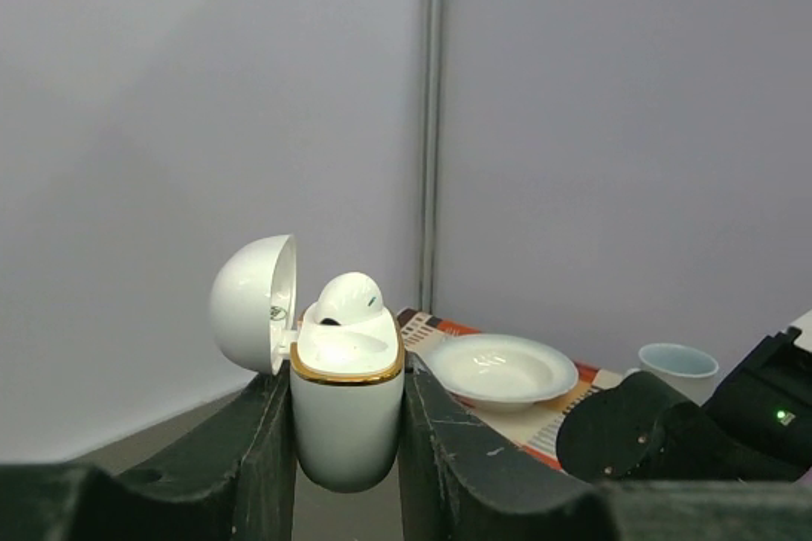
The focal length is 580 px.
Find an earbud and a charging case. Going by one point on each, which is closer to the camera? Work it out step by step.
Earbud: pixel (351, 299), depth: about 13.3 cm
Charging case: pixel (347, 376), depth: about 10.6 cm
Comparison: 10.6 < 13.3
Closer: charging case
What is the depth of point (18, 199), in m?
0.61
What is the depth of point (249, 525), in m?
0.07
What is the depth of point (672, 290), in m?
0.79
